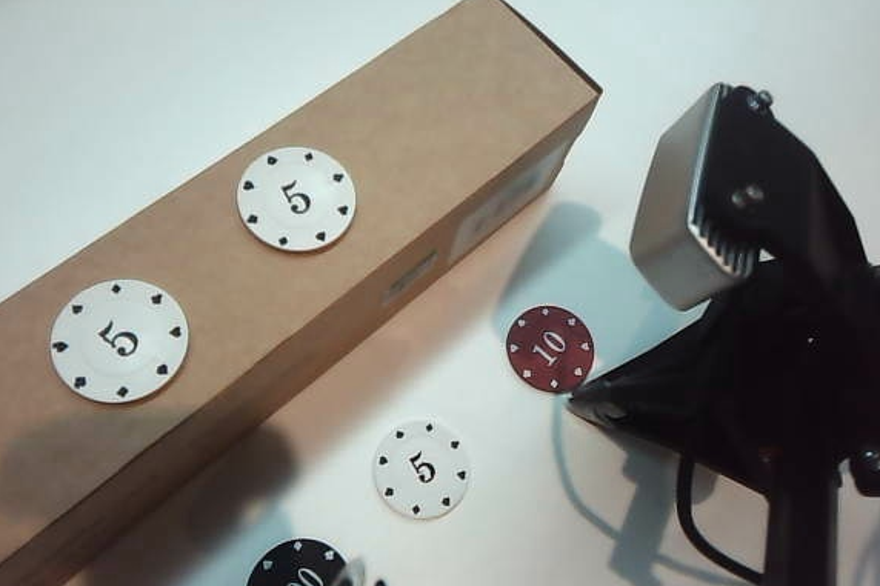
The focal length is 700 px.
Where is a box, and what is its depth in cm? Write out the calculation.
Pixel: (453, 128)
Endpoints: (133, 217), (284, 401)
Size in pixels = √((284 − 133)² + (401 − 217)²) = 238 px
Actual size ≈ 8.5 cm
Distance from the camera = focal length × actual size ÷ size in pixels = 700 × 8.5 ÷ 238 = 25.0 cm
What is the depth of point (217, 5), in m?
0.332
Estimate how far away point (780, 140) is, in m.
0.198
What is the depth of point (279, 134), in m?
0.240
